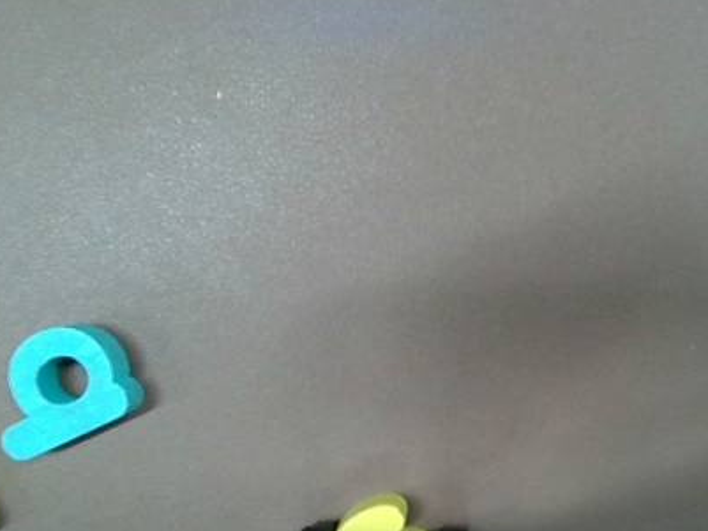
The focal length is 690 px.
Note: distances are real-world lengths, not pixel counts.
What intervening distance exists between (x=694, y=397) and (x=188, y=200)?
0.121 metres

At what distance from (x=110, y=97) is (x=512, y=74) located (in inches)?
3.49

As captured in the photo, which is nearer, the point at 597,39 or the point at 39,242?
the point at 597,39

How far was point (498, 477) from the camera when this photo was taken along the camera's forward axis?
0.490 feet

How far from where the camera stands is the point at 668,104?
0.461 feet

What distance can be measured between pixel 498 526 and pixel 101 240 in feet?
0.366

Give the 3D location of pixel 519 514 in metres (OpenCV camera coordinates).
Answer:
(0.038, 0.057, 0.149)

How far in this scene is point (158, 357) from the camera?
162mm

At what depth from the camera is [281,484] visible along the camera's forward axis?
0.158 meters

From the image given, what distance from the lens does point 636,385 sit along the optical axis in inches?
5.64

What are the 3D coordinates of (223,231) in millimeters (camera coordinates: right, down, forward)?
(-29, -7, 158)

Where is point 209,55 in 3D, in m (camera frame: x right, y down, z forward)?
(-0.031, -0.045, 0.157)

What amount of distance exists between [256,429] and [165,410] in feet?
0.072

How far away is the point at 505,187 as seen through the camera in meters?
0.147

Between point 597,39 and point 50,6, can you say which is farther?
point 50,6

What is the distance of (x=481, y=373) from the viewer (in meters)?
0.149

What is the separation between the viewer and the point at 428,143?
0.491ft

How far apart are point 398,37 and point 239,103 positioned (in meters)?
0.037

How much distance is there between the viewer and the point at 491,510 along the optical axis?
15.0 cm

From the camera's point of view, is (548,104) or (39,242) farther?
(39,242)
